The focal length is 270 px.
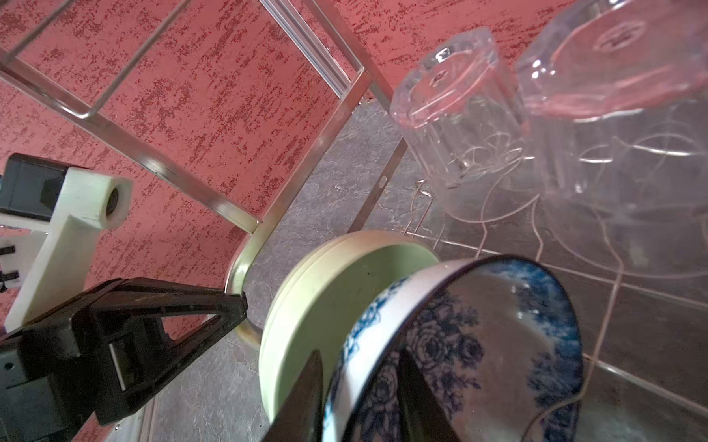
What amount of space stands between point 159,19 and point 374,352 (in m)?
0.651

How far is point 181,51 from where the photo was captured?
0.499 meters

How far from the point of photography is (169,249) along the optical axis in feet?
1.873

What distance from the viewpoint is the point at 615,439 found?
0.443 feet

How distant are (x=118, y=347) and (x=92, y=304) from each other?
27 millimetres

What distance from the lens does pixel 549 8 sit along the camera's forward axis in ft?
0.868

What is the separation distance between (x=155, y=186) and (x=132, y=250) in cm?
13.0

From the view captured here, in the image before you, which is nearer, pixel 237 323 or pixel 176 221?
pixel 237 323

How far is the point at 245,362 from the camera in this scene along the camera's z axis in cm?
39.3

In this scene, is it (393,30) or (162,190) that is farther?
(162,190)

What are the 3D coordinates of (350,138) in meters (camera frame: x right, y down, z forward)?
(-0.006, -0.162, 0.557)

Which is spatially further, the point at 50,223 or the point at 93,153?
the point at 93,153

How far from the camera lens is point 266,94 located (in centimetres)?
58.9

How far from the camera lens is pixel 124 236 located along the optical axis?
52.6 cm

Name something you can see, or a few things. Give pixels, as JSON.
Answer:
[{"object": "blue-floral bowl", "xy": [454, 355]}]

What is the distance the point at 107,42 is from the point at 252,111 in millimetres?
243

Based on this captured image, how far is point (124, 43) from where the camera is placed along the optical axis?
45.9 centimetres

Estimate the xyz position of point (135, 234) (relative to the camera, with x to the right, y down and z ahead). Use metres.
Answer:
(-0.434, 0.025, 0.535)
